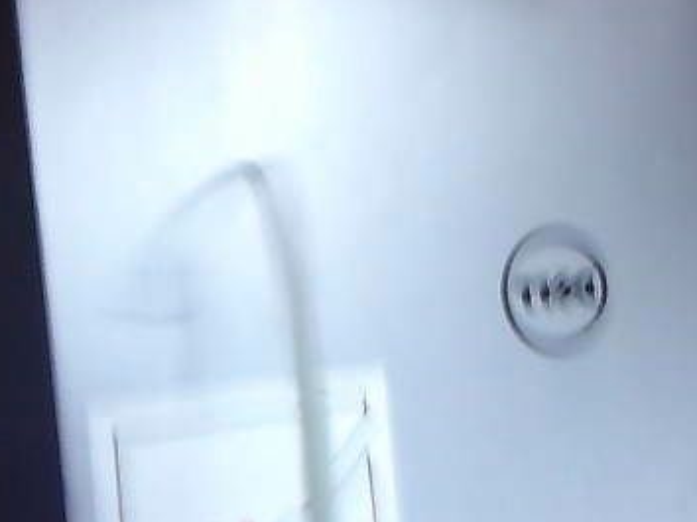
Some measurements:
> Quick one: depth of pixel column 638, row 459? Reply in plain English.
Estimated at 31.6 cm.
> Quick one: depth of pixel column 516, row 481? Reply in plain English.
Estimated at 30.5 cm.
> Quick one: depth of pixel column 166, row 156? Reply in plain English.
Estimated at 28.4 cm.
> Quick one: depth of pixel column 538, row 347? Reply in plain English.
Estimated at 31.0 cm.
> Quick one: depth of pixel column 526, row 481? Reply in plain English.
Estimated at 30.6 cm.
> Quick one: depth of pixel column 278, row 391? Reply in plain English.
Estimated at 28.8 cm.
